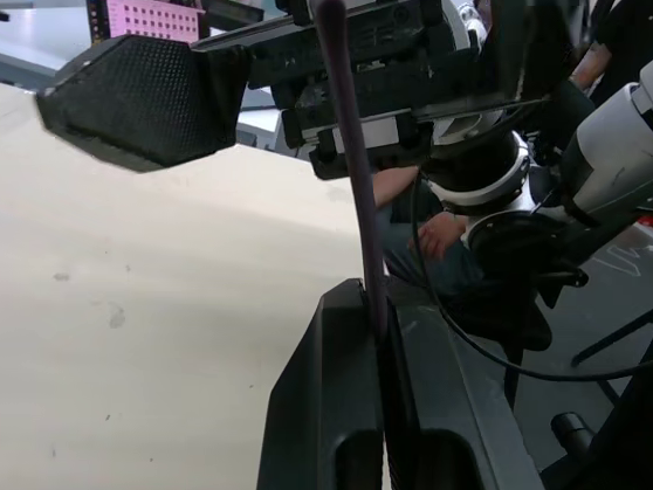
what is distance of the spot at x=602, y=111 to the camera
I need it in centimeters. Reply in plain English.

In this image, the depth of the spot at x=602, y=111 is roughly 27.0 centimetres.

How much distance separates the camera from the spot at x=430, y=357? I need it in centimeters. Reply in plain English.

The z-distance from the camera to the spot at x=430, y=357 is 6.5 centimetres.

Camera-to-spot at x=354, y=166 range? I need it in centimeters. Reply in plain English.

From the look of it, the spot at x=354, y=166 is 6.7 centimetres from the camera.

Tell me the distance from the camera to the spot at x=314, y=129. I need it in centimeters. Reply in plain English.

The estimated depth of the spot at x=314, y=129 from the camera is 13.7 centimetres.

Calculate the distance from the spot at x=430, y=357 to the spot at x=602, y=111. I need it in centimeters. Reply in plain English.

As the crow flies, the spot at x=430, y=357 to the spot at x=602, y=111 is 27.2 centimetres.

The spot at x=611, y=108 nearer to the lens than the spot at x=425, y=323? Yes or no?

no

